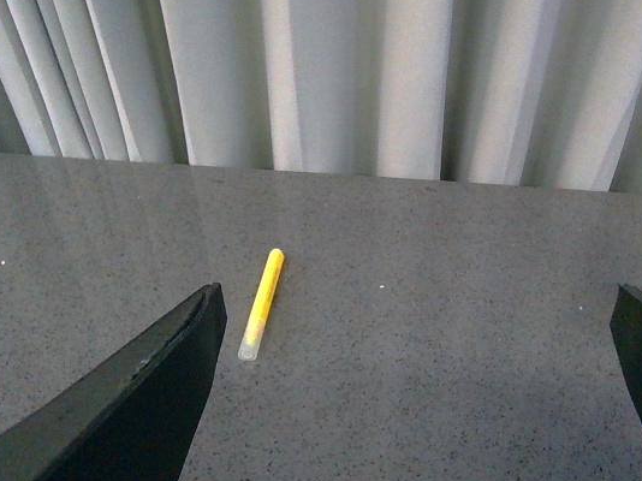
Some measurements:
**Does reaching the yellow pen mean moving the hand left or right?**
Left.

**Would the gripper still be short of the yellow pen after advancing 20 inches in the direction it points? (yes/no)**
No.

